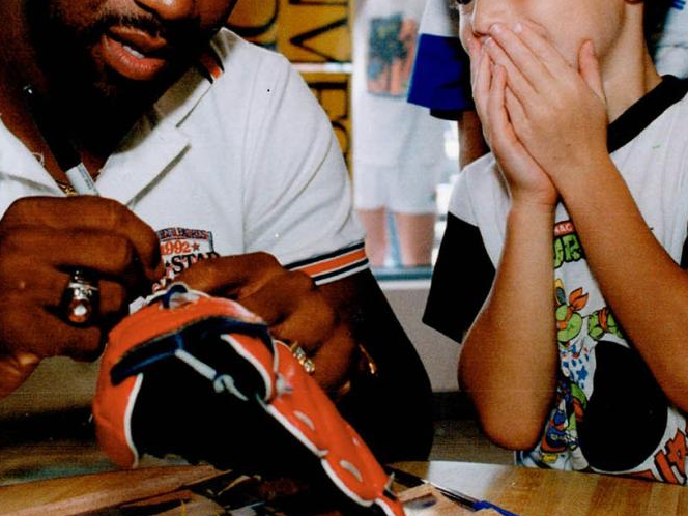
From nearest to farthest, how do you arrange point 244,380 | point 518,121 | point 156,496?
point 244,380, point 156,496, point 518,121

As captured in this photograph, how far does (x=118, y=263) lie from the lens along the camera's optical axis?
0.92 metres

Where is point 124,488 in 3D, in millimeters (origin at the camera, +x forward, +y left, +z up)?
(989, 179, -187)

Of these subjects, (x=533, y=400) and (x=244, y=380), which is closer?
(x=244, y=380)

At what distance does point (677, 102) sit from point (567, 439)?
35 cm

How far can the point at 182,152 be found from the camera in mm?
1203

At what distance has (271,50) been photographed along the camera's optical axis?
1.22m

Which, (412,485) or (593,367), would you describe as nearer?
(412,485)

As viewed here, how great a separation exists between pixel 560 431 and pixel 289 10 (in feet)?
1.64

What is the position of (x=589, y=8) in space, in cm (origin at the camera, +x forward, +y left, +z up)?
(118, -24, 25)

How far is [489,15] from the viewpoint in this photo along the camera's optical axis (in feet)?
3.81

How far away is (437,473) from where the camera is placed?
1054 mm

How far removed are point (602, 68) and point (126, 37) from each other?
18.6 inches

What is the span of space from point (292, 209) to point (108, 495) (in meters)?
0.38

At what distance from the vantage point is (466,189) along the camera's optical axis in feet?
4.14

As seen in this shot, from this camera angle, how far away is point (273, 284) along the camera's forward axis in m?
1.01

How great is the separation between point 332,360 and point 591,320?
0.93 ft

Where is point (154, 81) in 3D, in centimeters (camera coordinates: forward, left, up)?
(115, 18, 17)

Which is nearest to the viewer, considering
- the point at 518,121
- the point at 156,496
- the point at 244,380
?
the point at 244,380

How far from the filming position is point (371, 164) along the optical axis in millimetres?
1266

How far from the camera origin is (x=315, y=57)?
124 cm

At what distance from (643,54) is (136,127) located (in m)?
0.52

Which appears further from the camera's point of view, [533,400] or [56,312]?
[533,400]
